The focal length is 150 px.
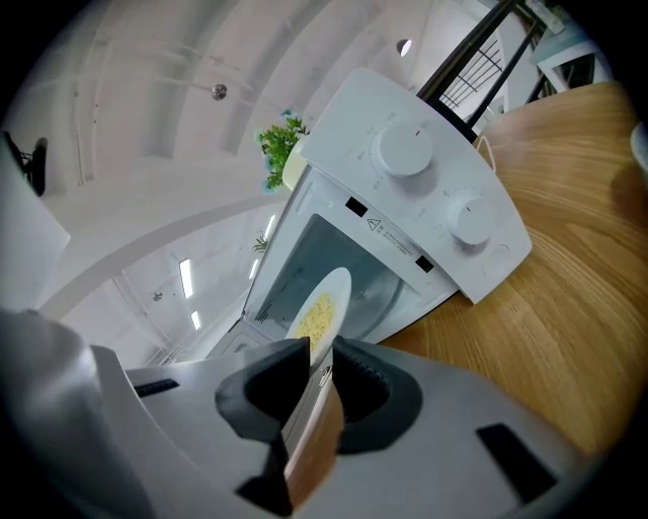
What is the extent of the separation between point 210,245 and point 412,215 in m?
3.91

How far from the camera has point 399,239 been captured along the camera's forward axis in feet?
0.50

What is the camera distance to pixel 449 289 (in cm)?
15.9

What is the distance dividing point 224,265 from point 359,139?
179.04 inches

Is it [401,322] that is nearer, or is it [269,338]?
[401,322]

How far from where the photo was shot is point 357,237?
6.53 inches

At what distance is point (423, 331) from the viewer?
188 millimetres

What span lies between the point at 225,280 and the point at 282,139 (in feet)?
15.68

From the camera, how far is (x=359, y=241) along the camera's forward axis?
167 millimetres

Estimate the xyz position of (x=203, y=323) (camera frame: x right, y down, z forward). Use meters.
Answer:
(-3.631, 1.825, 3.702)

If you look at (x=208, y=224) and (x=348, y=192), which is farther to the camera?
(x=208, y=224)

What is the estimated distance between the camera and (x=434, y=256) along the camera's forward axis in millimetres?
122

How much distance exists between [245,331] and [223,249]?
3.96m

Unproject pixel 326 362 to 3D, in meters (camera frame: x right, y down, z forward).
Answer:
(0.006, 0.232, 0.320)

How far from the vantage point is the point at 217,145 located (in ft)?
6.61

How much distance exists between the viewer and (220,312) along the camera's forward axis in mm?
4391

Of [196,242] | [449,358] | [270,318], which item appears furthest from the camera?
[196,242]

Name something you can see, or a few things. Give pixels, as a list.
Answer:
- plate (337,290)
